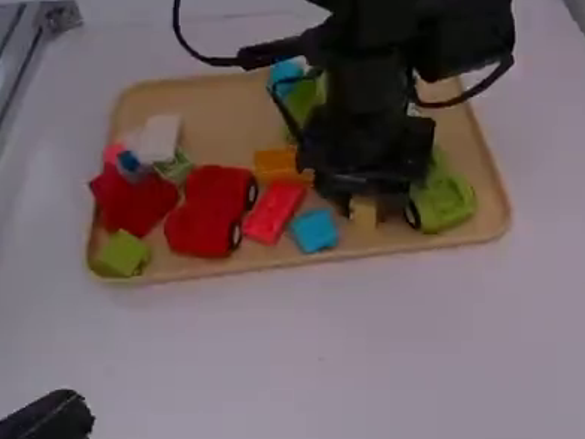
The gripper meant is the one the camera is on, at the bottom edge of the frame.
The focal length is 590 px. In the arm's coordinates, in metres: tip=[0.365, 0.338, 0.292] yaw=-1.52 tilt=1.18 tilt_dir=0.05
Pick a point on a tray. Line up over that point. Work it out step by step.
Tray: at (354, 254)
Spot straight below the gripper: below the image
Gap right in the image ≈ -0.013 m
Gap up in the image ≈ 0.268 m
Image right, in the arm's axes = (cos(yaw), sin(yaw)) = (cos(-1.52), sin(-1.52)) = (0.051, -0.999)
Image up, in the arm's axes = (-sin(yaw), cos(yaw)) = (0.999, 0.051)
Move = gap right · image right + gap up · image up = -0.013 · (0.051, -0.999) + 0.268 · (0.999, 0.051) = (0.267, 0.027) m
Target = tip + move = (0.365, 0.338) + (0.267, 0.027) = (0.632, 0.365) m
Distance to move = √(0.267² + 0.027²) = 0.268 m
Lined up before the move (within 0.02 m)? 0.268 ≥ 0.02, so no
